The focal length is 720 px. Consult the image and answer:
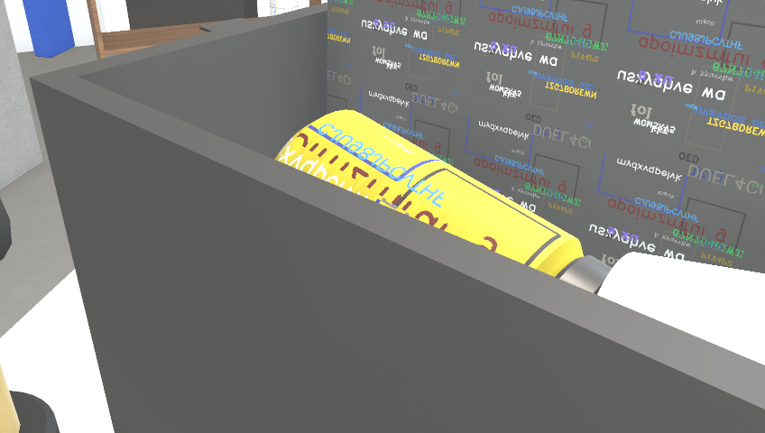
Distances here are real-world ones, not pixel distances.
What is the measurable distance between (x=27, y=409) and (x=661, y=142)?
1.104 ft

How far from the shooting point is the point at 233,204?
0.218m

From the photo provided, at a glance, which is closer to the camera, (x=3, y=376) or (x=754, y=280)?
(x=754, y=280)

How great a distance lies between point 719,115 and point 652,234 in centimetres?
5.4

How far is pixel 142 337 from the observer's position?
0.302 m

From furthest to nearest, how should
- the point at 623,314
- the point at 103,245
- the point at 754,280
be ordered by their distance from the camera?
the point at 103,245
the point at 754,280
the point at 623,314

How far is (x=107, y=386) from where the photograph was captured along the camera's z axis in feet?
1.158

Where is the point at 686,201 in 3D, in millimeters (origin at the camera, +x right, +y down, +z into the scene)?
(115, -6, 271)

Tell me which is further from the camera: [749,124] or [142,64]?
[142,64]

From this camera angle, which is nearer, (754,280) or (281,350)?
(754,280)

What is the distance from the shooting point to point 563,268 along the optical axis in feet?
0.768

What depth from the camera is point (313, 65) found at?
379 mm

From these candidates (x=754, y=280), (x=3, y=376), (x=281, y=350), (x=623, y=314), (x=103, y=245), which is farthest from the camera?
(x=3, y=376)

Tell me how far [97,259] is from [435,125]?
0.160m

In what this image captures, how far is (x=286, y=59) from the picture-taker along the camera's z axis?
36.2cm

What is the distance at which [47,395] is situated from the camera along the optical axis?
1.424 ft

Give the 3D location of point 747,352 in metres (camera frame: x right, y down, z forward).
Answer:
(0.097, 0.036, 0.191)

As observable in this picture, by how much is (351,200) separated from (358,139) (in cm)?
7.8

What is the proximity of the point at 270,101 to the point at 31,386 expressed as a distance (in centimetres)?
24.0

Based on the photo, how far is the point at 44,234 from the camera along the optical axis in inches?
71.29

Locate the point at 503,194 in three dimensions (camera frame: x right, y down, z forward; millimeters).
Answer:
(55, -10, 324)

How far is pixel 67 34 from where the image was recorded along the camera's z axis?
122.42 inches

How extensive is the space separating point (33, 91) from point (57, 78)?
12 mm
